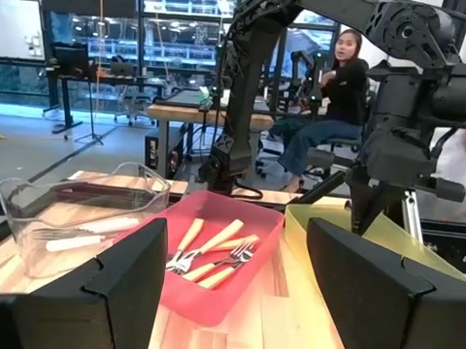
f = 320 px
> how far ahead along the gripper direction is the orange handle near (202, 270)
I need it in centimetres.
Approx. 31.3 centimeters.
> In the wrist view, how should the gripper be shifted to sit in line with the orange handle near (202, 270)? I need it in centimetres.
2.2 centimeters left and 24.8 centimeters down in the tool frame.
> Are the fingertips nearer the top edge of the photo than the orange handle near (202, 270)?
Yes.
